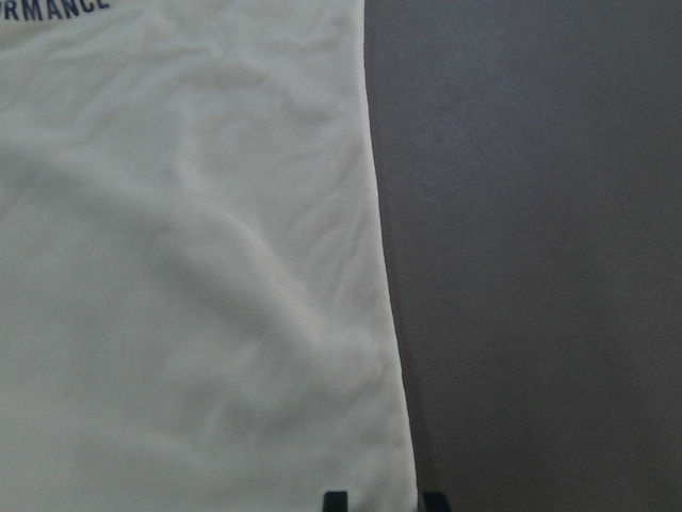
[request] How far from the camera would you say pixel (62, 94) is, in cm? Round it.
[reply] 21 centimetres
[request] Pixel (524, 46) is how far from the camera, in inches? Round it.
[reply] 9 inches
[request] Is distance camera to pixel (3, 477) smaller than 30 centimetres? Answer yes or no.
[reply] yes
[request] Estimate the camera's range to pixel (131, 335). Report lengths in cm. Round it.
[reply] 17 centimetres
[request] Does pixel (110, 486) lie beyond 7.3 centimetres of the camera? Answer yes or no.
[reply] yes
